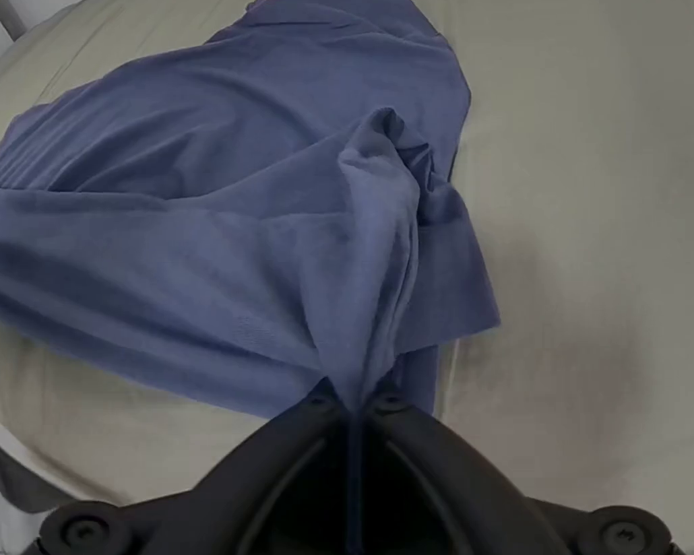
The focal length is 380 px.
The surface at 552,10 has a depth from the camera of twenty-seven centimetres.
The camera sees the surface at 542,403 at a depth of sixteen centimetres.
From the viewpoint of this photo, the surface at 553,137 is twenty-one centimetres away.
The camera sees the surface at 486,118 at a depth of twenty-three centimetres.
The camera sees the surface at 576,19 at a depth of twenty-six centimetres.
